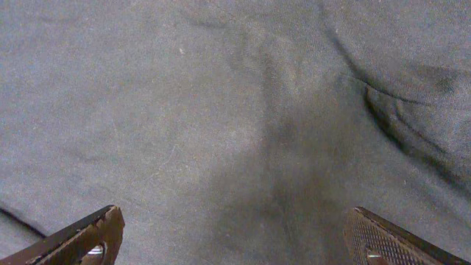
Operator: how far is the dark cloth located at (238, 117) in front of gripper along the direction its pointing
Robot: Around 8.9 centimeters.
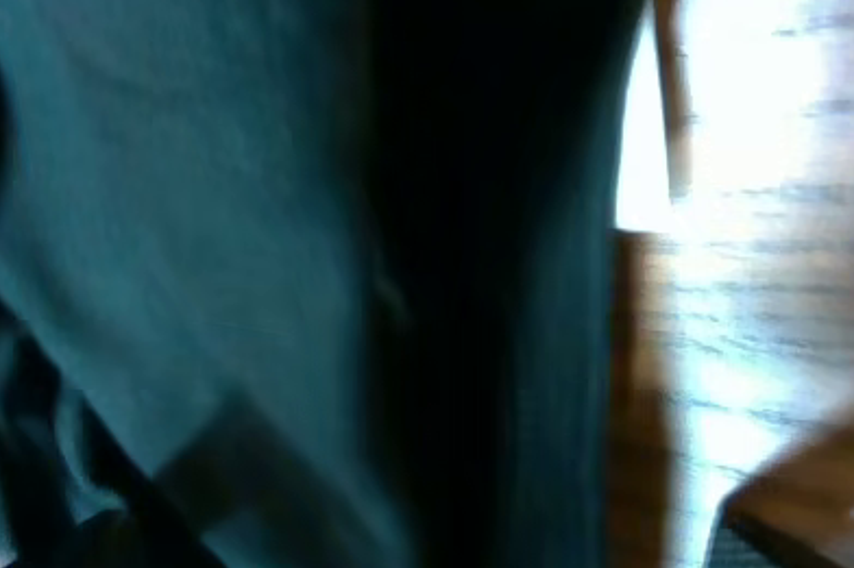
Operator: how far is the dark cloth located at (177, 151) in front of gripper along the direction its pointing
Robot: Around 1.6 centimeters.
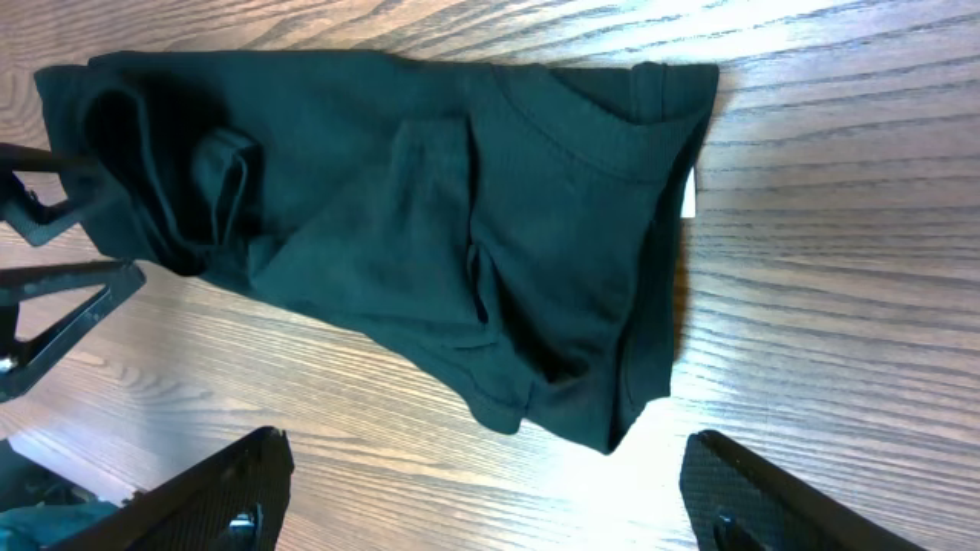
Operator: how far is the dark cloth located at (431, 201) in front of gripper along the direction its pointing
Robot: Around 15.6 centimeters.
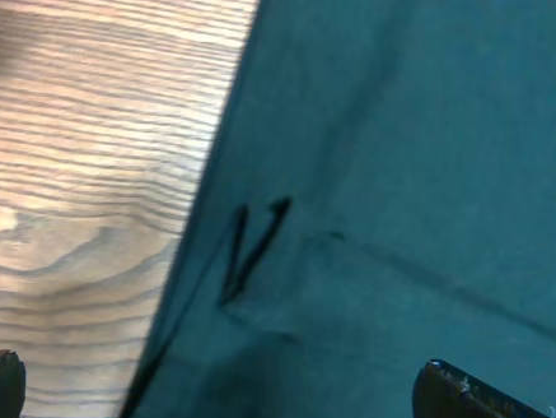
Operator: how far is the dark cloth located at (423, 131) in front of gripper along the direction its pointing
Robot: Around 12.1 centimeters.
